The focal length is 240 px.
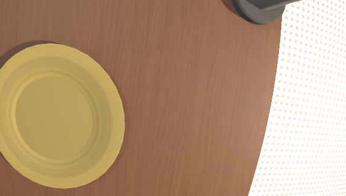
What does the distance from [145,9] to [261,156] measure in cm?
130.3

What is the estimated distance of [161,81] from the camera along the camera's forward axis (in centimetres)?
33.9

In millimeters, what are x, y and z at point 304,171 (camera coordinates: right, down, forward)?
(955, 501, 1453)

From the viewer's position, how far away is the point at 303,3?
1.239m

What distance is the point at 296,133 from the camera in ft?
4.536

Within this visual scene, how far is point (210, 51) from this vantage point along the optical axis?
0.340 meters

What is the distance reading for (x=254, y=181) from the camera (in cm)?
140.4

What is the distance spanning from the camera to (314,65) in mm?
1317

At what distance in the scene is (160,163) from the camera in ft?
1.186

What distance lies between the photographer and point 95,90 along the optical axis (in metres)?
0.319

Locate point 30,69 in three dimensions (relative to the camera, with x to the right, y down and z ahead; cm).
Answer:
(-20.7, -4.5, 30.0)

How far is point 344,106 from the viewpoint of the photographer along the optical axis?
1408 millimetres

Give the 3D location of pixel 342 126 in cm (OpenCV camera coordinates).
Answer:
(126.1, 18.5, 143.5)
